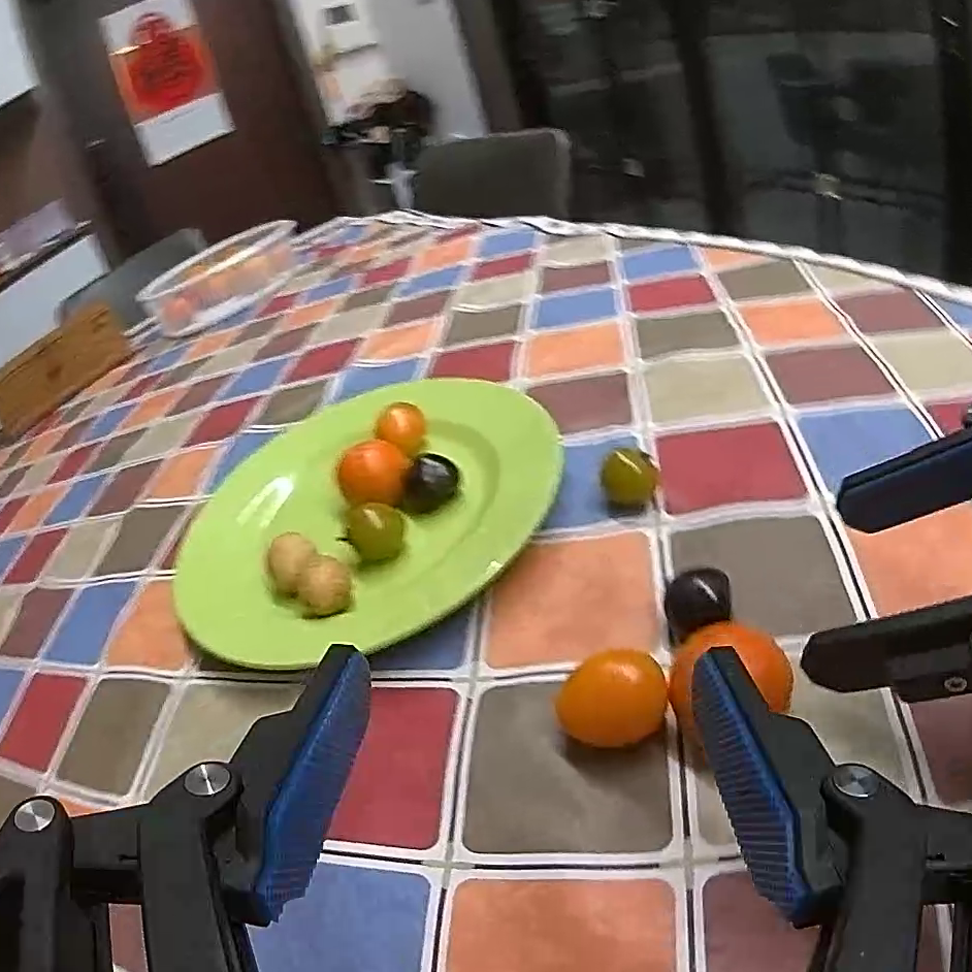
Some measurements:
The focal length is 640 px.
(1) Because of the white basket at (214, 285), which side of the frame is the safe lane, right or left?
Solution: Right.
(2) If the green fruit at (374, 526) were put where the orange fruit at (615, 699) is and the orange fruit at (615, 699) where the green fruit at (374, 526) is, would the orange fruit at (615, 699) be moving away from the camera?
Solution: Yes.
